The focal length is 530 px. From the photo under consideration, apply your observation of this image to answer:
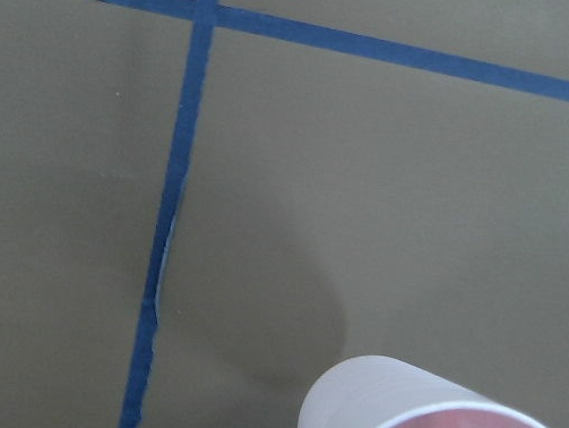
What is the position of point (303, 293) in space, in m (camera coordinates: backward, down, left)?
(-0.251, 0.038, -0.009)

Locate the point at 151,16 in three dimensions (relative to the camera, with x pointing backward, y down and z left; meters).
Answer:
(-0.240, -0.090, 0.061)

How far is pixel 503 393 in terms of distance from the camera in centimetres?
26.4

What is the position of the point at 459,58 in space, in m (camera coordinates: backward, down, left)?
(-0.258, -0.075, -0.085)

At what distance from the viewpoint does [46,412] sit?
0.239 meters

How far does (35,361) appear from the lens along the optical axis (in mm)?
237

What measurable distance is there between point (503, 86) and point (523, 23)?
0.033m

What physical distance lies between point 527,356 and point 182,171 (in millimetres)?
193

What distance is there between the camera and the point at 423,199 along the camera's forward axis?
0.257m

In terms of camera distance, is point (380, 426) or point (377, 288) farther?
point (377, 288)

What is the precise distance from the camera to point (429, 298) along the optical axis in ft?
0.849

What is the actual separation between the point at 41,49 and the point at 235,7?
0.090 metres

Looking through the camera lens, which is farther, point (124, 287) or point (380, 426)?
point (124, 287)

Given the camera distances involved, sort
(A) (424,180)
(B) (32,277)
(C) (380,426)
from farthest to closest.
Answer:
1. (A) (424,180)
2. (B) (32,277)
3. (C) (380,426)

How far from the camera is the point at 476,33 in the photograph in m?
0.259

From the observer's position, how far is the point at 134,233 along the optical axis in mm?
241

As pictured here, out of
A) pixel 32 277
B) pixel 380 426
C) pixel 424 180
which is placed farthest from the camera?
pixel 424 180

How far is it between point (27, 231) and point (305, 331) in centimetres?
13.7

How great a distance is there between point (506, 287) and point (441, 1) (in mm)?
142

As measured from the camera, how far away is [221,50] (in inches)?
9.62

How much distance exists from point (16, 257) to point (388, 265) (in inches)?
6.82

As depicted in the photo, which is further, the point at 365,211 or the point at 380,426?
the point at 365,211

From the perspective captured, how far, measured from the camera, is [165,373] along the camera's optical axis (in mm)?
244
